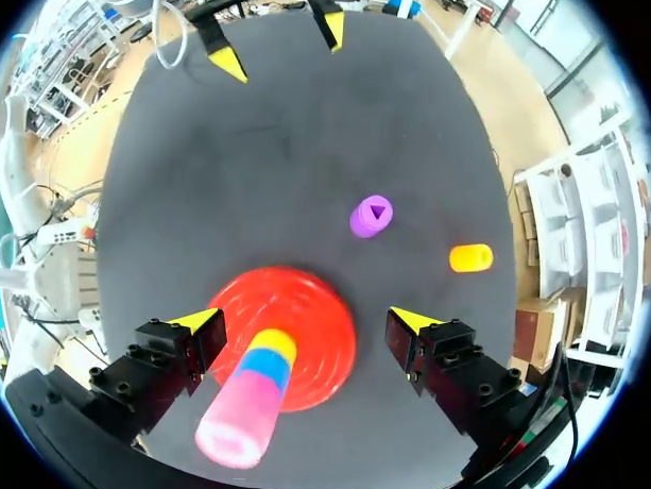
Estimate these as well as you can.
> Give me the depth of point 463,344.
roughly 6.7 centimeters
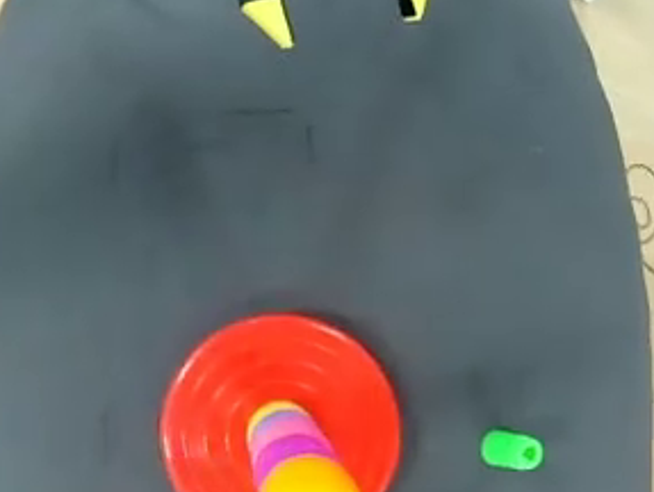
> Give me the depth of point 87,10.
roughly 41.1 centimeters
